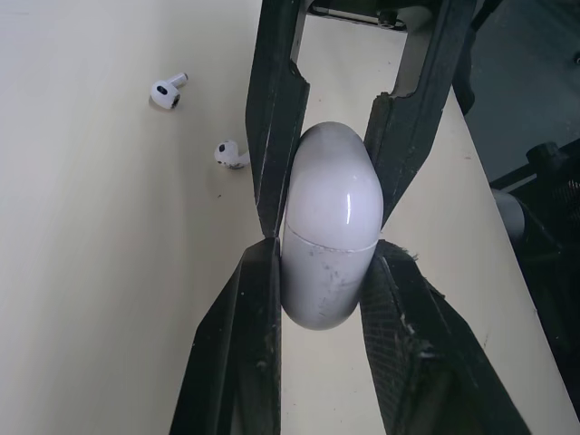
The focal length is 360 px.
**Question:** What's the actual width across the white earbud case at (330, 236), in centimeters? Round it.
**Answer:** 2

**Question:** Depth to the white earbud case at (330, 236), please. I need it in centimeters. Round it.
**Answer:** 7

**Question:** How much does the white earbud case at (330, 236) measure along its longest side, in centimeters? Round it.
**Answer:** 5

